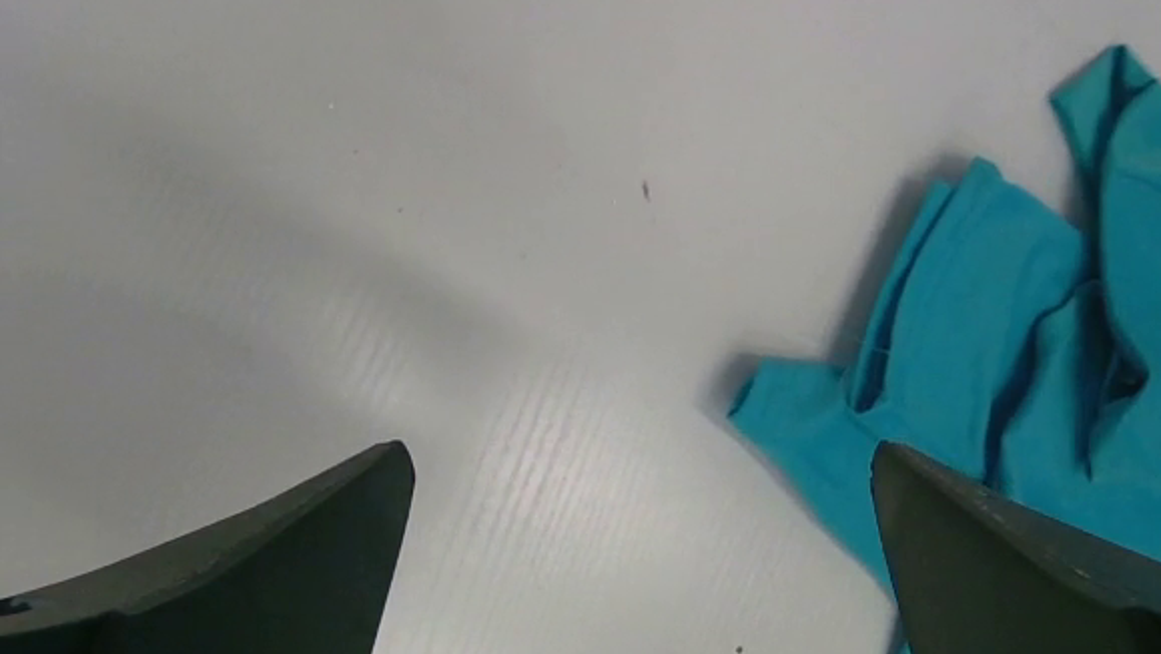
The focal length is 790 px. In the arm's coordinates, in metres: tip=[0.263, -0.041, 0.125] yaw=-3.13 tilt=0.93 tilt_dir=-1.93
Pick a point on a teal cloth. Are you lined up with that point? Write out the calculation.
Teal cloth: at (1093, 372)
Spot straight below the gripper: (486, 409)
Gap right in the image ≈ 0.275 m
Gap up in the image ≈ 0.006 m
Image right, in the arm's axes = (cos(yaw), sin(yaw)) = (cos(-3.13), sin(-3.13)) = (-1.000, -0.012)
Image up, in the arm's axes = (-sin(yaw), cos(yaw)) = (0.012, -1.000)
Move = gap right × image right + gap up × image up = 0.275 × (-1.000, -0.012) + 0.006 × (0.012, -1.000) = (-0.275, -0.009) m
Target = tip + move = (0.263, -0.041) + (-0.275, -0.009) = (-0.012, -0.050) m
Length of the move = √((-0.275)² + (-0.009)²) = 0.275 m
Lined up (within 0.02 m)? 0.275 ≥ 0.02, so no
